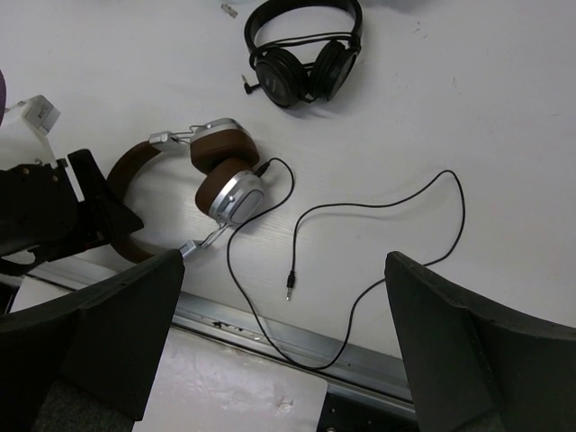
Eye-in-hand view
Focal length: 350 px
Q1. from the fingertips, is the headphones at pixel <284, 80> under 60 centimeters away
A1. yes

